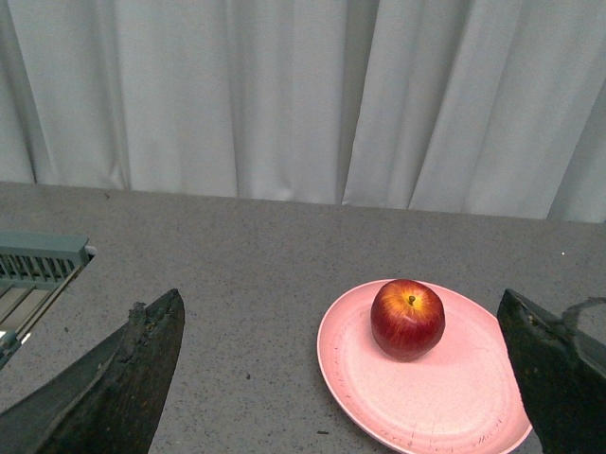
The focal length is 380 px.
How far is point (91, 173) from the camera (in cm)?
70.6
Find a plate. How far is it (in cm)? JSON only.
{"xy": [449, 401], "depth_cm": 37.6}
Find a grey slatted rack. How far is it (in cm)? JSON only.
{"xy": [39, 262], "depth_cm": 56.4}
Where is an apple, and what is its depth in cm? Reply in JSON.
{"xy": [407, 311], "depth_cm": 38.5}
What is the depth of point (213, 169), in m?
0.690
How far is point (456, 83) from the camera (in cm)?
57.2
